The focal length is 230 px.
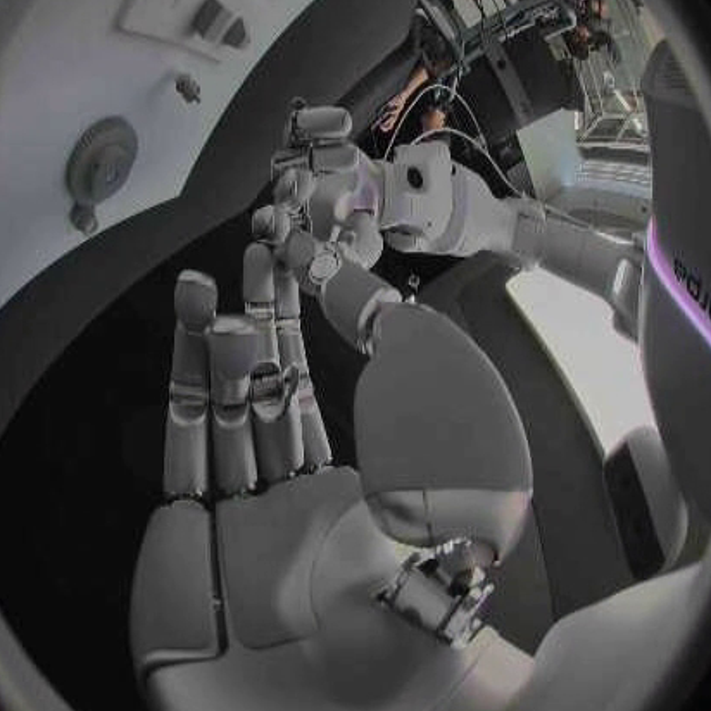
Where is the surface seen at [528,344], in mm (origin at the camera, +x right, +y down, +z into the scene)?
(1370, -48, 1553)

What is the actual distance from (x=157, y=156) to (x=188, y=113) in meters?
0.046

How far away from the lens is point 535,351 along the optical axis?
58.91 inches

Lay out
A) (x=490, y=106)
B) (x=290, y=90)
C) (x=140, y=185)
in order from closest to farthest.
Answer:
(x=140, y=185)
(x=290, y=90)
(x=490, y=106)

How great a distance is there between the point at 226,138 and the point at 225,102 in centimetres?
8.0

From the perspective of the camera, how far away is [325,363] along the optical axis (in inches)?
47.17

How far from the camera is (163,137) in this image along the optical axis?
0.407 ft

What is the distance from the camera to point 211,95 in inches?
5.42

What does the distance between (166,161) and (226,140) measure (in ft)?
0.379

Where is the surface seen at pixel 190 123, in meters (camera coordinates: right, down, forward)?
(-0.161, -0.185, 0.144)

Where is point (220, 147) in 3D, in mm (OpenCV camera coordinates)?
(-186, -233, 234)

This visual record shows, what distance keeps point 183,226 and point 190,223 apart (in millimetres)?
20

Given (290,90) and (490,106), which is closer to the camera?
(290,90)

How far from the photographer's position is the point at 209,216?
408mm

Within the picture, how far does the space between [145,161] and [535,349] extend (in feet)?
6.908

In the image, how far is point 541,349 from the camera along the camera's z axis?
1.470m

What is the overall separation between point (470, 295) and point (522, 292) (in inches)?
22.09

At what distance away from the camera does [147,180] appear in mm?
146

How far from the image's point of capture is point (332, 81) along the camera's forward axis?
334 mm

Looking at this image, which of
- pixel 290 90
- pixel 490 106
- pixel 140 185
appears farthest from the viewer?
pixel 490 106

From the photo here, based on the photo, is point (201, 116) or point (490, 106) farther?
point (490, 106)

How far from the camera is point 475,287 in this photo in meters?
2.205
